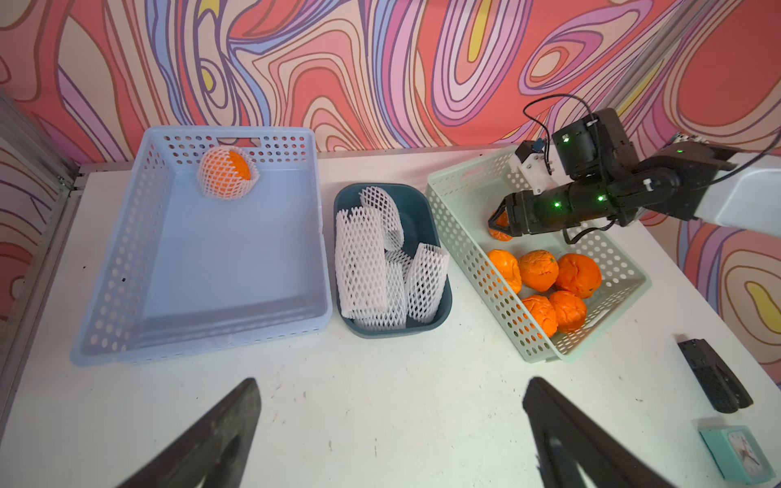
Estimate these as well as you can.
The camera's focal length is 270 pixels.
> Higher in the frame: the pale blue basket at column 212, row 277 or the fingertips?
The pale blue basket at column 212, row 277.
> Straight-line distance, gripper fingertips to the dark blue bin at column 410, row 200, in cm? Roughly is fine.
42 cm.
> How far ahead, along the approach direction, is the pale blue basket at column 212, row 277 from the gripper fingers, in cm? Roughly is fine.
28 cm.
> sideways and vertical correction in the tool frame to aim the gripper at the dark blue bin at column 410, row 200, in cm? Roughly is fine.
Right: 3 cm / down: 8 cm.
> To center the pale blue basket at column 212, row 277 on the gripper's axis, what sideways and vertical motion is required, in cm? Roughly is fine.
Left: 27 cm / down: 14 cm.
